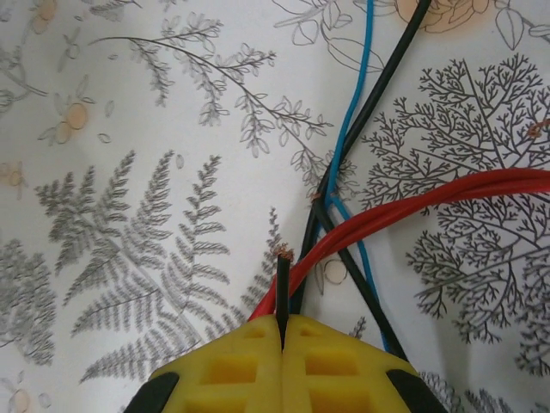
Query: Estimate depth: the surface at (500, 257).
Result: About 3.5 in.
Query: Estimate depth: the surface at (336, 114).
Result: About 4.2 in.
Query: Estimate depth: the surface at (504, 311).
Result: About 3.4 in.
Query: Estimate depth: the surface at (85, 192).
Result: About 5.4 in.
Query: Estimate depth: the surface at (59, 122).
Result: About 5.7 in.
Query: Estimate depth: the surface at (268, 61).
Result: About 4.5 in.
